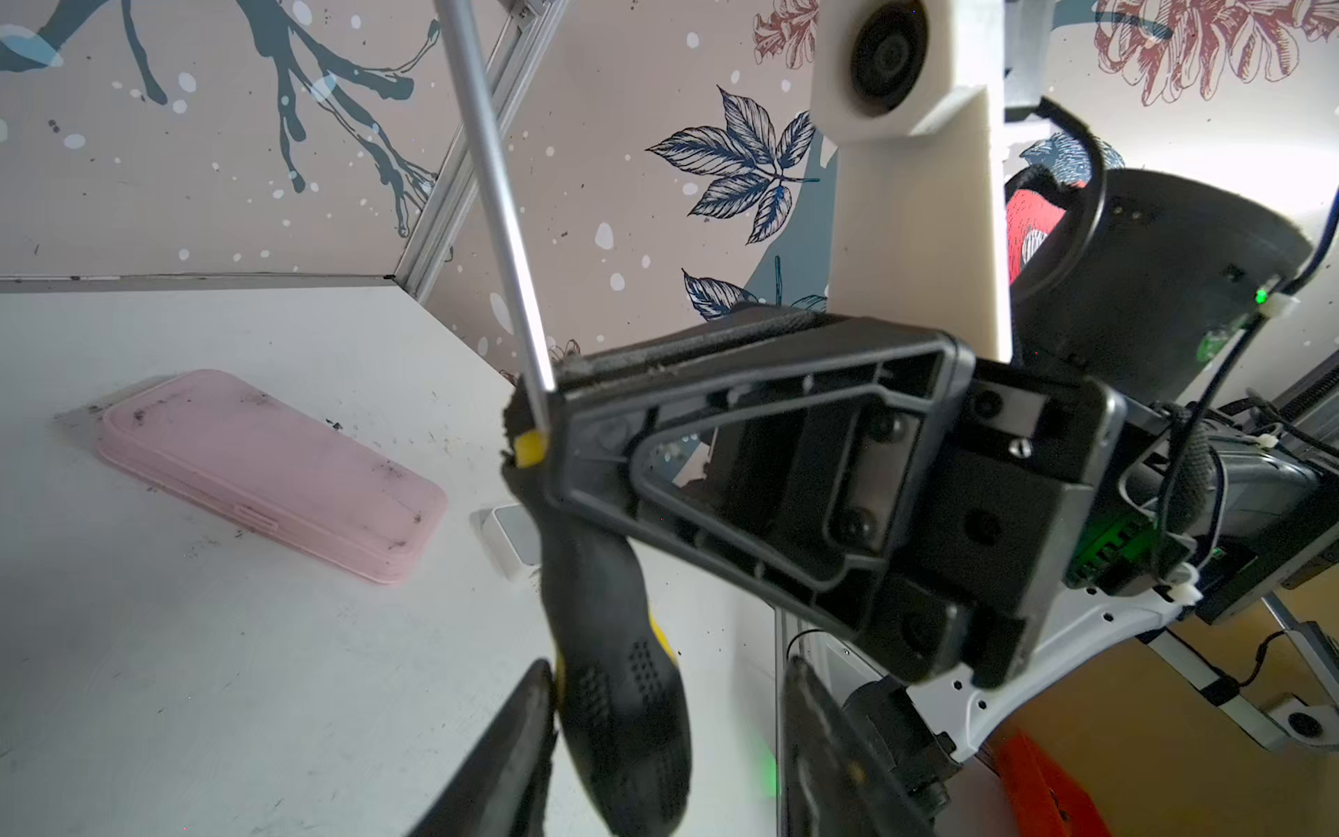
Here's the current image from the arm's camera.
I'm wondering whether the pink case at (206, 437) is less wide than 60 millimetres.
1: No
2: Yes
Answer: 1
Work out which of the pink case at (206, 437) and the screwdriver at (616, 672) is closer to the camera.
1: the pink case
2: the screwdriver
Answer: 2
